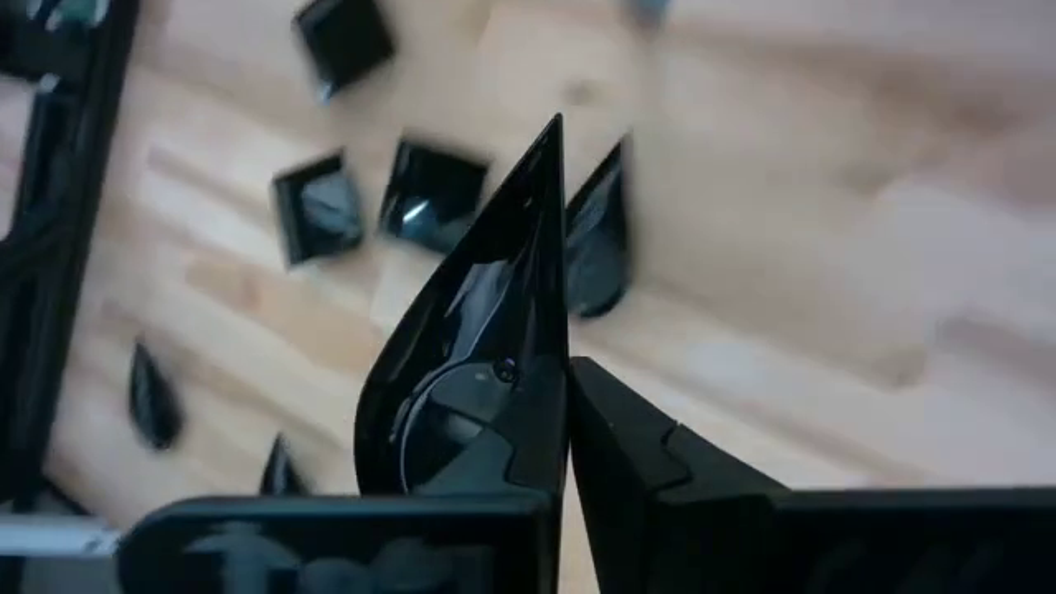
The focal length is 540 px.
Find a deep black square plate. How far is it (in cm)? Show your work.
Pixel: (434, 188)
Opposite edges: (419, 243), (445, 151)
Size in the image = sqrt((445 - 419)^2 + (243 - 151)^2) = 96 px
Real size: about 5.6 cm
Distance from the camera = focal length * real size / size in the image = 540 * 5.6 / 96 = 31.5 cm
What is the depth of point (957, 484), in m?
0.235
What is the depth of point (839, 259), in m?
0.249
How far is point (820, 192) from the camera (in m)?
0.250
